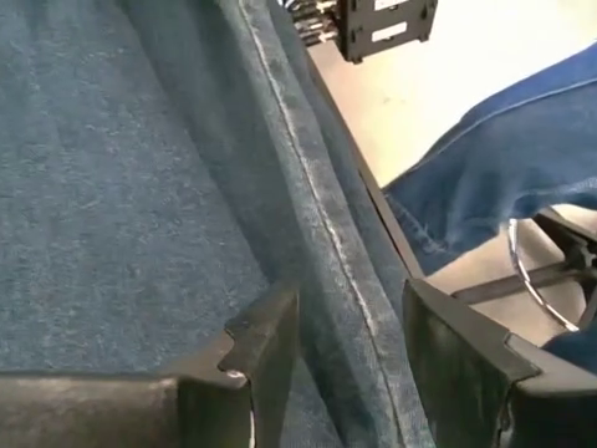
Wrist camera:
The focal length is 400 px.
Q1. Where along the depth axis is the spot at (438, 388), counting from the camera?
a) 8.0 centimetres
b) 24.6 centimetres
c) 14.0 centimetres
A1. a) 8.0 centimetres

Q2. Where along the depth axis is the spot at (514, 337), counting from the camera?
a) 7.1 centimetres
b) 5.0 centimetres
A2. a) 7.1 centimetres

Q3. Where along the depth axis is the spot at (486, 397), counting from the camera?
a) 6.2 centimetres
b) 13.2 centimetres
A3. a) 6.2 centimetres

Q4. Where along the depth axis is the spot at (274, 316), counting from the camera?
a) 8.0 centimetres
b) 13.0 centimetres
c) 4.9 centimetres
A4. a) 8.0 centimetres

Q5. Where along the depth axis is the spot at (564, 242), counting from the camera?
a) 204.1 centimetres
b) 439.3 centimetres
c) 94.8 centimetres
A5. c) 94.8 centimetres

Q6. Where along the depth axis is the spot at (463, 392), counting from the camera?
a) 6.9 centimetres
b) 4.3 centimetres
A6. a) 6.9 centimetres

